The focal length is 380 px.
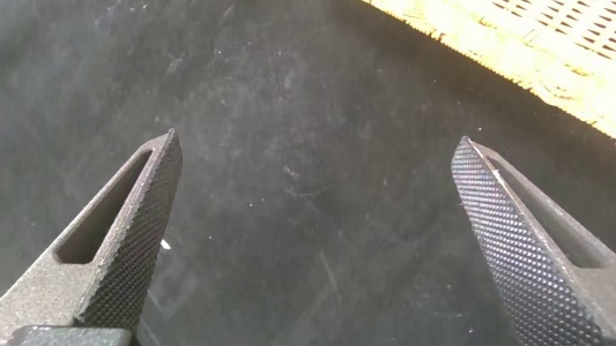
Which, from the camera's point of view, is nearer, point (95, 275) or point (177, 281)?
point (95, 275)

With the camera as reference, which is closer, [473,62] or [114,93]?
[473,62]

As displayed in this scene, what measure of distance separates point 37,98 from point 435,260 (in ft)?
1.478

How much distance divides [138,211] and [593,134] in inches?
10.28

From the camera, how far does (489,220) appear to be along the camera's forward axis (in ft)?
0.367

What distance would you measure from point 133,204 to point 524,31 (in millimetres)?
196

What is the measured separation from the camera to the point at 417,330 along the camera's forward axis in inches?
10.03

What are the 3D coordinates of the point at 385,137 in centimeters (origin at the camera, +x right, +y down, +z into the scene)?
(5.6, -2.6, 27.8)

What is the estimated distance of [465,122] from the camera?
26.1cm

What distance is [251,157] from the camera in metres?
0.313

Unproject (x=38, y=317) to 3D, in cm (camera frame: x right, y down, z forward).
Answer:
(-5.0, 2.7, 6.8)

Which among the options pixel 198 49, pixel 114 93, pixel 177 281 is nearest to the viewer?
pixel 177 281

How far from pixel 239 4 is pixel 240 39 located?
1.43 inches

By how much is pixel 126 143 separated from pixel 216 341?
0.674 ft

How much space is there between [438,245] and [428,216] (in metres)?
0.020

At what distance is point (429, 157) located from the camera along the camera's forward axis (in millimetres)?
266

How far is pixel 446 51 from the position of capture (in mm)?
271

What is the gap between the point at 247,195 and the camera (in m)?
0.310

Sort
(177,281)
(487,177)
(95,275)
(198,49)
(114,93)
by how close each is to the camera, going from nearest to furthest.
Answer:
(95,275) < (487,177) < (177,281) < (198,49) < (114,93)

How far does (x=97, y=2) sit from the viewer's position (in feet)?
1.317

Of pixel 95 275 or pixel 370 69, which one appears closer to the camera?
pixel 95 275

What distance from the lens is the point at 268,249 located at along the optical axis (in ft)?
0.976

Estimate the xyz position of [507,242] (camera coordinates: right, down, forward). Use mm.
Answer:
(53, 18, 102)
